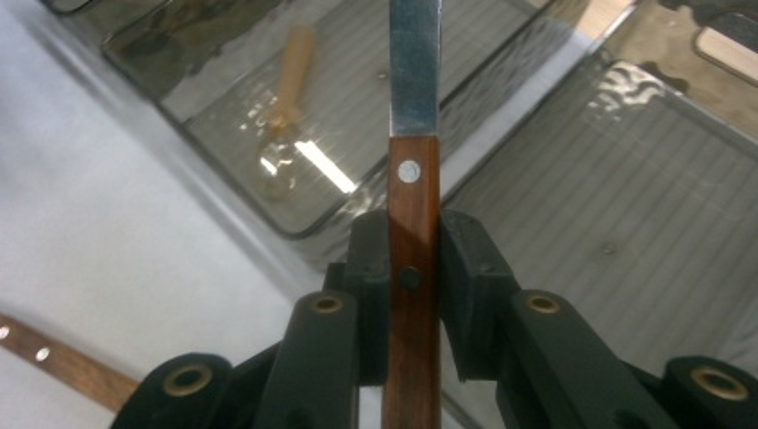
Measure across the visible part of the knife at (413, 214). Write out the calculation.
Physical size: about 1.1 cm
Edges: (388, 214), (438, 214)
Size in pixels = 438 - 388 = 50 px
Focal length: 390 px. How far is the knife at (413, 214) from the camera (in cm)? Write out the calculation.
Depth = focal length * physical size / size in pixels = 390 * 1.1 / 50 = 8.6 cm
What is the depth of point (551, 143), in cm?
25.1
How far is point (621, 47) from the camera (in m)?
0.272
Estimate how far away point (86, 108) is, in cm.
27.6
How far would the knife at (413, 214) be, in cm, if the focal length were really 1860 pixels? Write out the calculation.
Depth = focal length * physical size / size in pixels = 1860 * 1.1 / 50 = 40.9 cm
